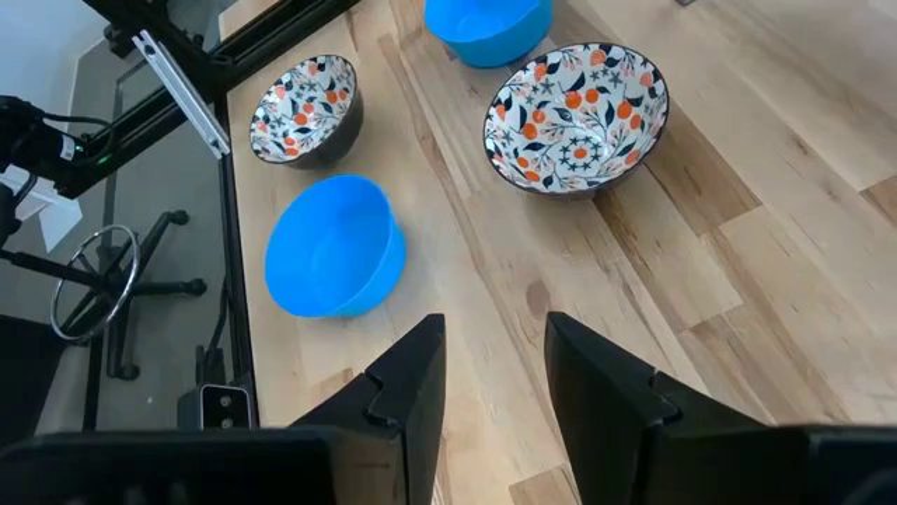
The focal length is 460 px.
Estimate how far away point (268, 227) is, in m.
0.461
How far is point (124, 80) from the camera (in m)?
2.799
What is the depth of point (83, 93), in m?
2.991
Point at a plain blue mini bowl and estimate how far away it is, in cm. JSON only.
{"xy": [334, 257], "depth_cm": 40.5}
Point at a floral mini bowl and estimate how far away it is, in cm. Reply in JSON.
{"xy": [580, 105], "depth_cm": 34.4}
